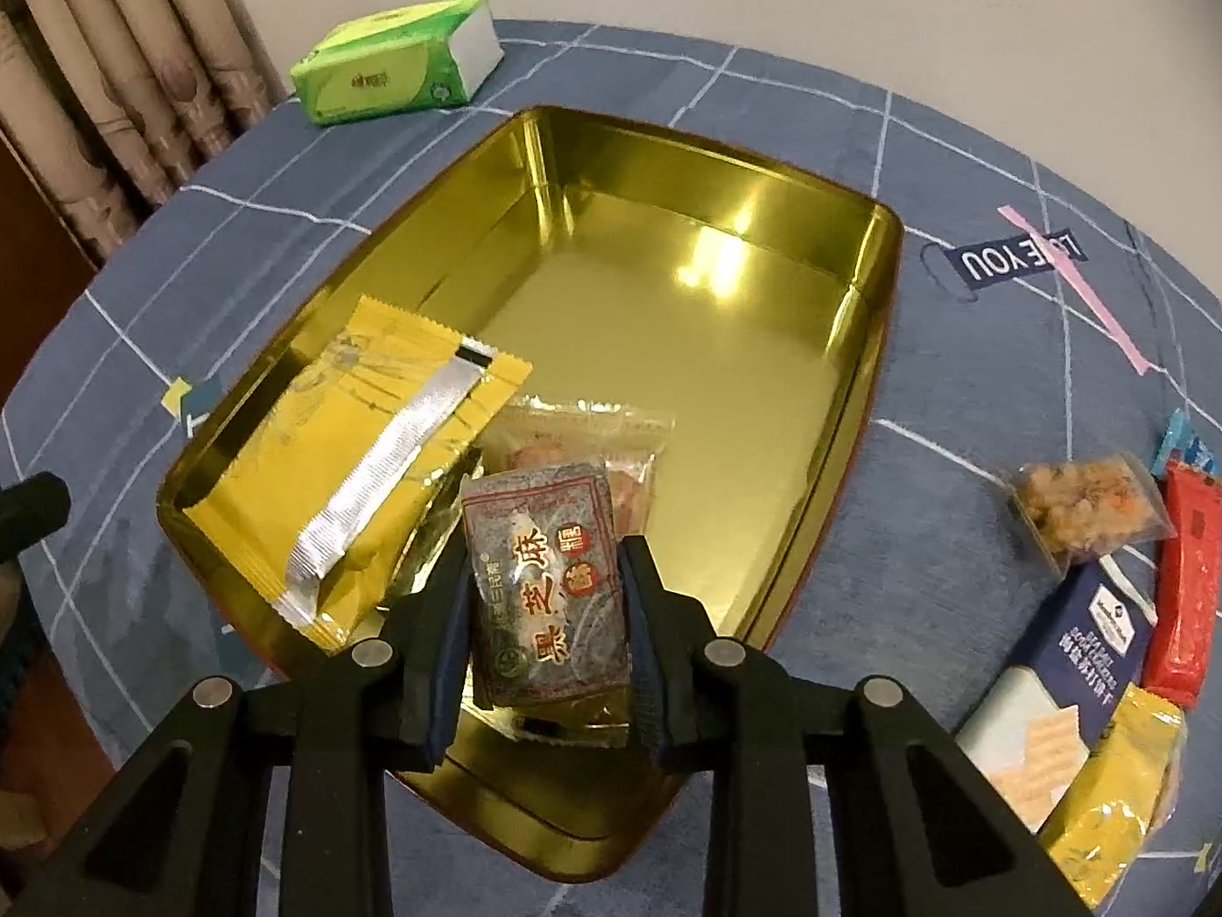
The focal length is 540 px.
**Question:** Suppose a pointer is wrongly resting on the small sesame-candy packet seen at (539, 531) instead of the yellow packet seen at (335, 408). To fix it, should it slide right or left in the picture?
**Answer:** left

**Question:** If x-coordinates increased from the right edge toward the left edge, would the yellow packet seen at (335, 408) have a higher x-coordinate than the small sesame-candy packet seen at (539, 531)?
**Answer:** yes

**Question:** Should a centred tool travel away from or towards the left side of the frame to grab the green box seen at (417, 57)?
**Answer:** towards

